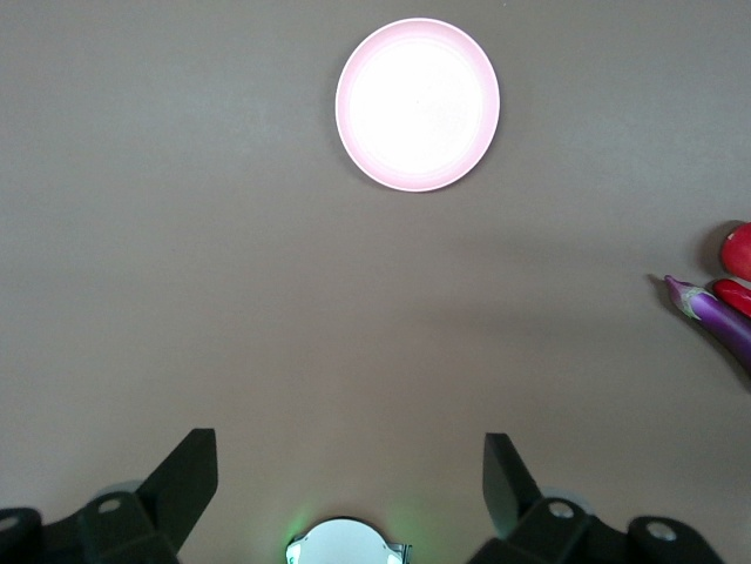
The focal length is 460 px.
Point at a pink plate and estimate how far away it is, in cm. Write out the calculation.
Position in the image: (418, 96)
Opposite edges: (336, 105), (499, 105)
Span in pixels = 499 - 336 = 163 px
Actual span ~ 19.8 cm
Depth = focal length * actual span / span in pixels = 460 * 19.8 / 163 = 55.9 cm
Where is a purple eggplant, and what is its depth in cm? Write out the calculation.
Position in the image: (716, 316)
Opposite edges: (705, 328), (727, 305)
Span in pixels = sqrt((727 - 705)**2 + (328 - 305)**2) = 32 px
Actual span ~ 3.9 cm
Depth = focal length * actual span / span in pixels = 460 * 3.9 / 32 = 56.1 cm
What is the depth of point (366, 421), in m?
0.68
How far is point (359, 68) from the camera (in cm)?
54.8
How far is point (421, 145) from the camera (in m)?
0.57
